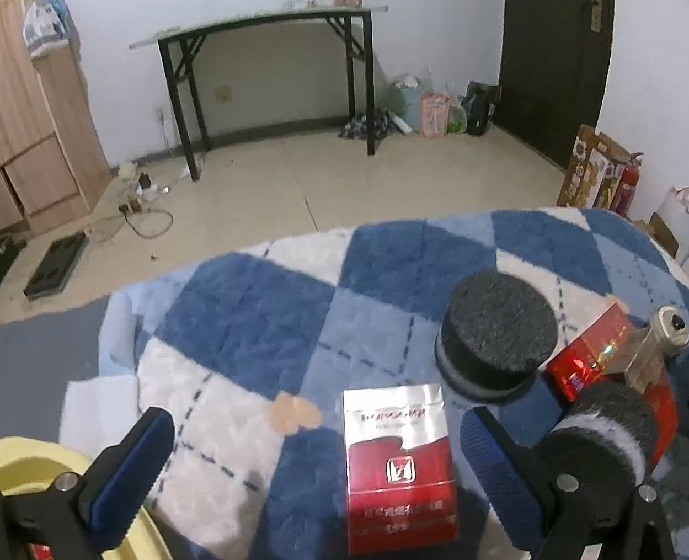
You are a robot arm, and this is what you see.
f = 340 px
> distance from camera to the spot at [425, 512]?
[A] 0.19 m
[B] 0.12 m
[B]
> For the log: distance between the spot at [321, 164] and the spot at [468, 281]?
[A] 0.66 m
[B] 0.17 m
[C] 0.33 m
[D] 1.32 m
[D]
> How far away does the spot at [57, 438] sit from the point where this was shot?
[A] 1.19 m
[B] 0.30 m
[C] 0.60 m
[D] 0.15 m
[D]
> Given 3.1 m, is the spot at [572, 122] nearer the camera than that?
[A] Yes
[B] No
[A]
